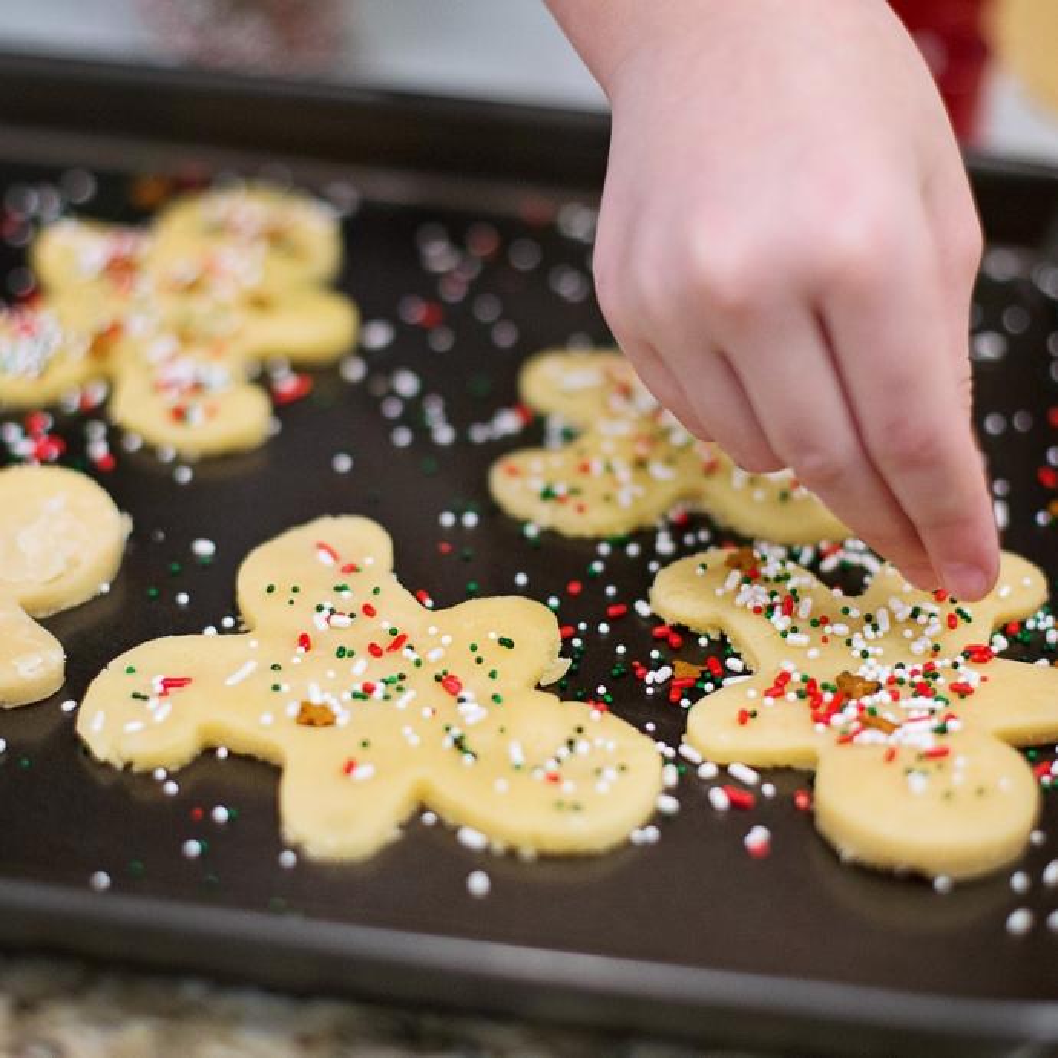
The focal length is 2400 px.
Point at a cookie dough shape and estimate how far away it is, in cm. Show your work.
Position in the image: (381, 706)
Opposite edges: (123, 655), (657, 770)
Apparent size = √((657 − 123)² + (770 − 655)²) = 546 px
True size ≈ 8.8 cm
Depth = focal length × true size / apparent size = 2400 × 8.8 / 546 = 38.7 cm
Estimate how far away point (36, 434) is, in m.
0.457
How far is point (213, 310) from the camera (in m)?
0.493
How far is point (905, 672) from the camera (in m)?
0.393
